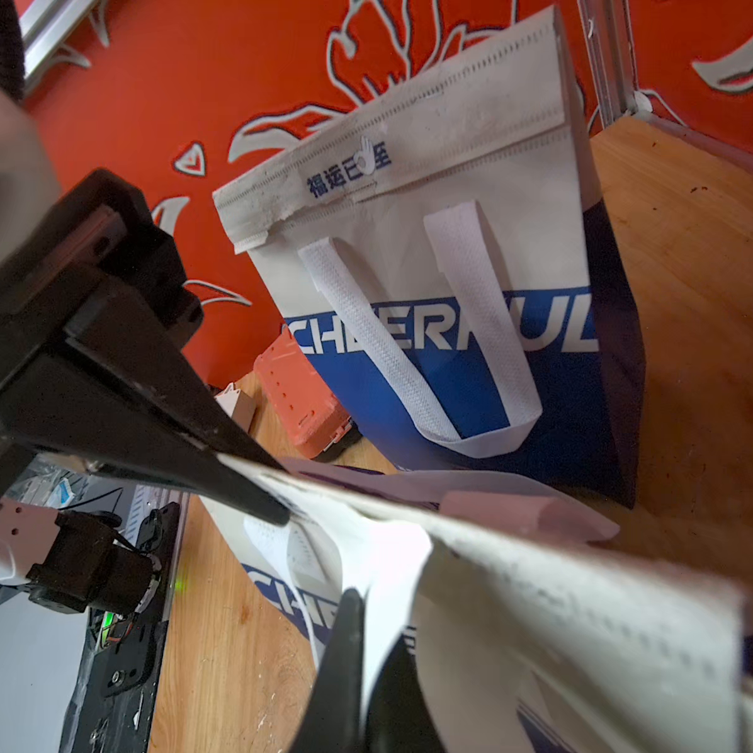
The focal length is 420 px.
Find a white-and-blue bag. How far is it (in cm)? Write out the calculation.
Pixel: (423, 232)
Opposite edges: (379, 97), (572, 484)
Size in the image = √((572 − 379)² + (484 − 97)²) = 432 px
Real size ≈ 22.3 cm
Distance = focal length × real size ÷ size in the image = 420 × 22.3 ÷ 432 = 21.7 cm
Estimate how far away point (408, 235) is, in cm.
21.0
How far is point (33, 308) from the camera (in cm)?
11.3
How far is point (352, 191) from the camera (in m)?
0.21
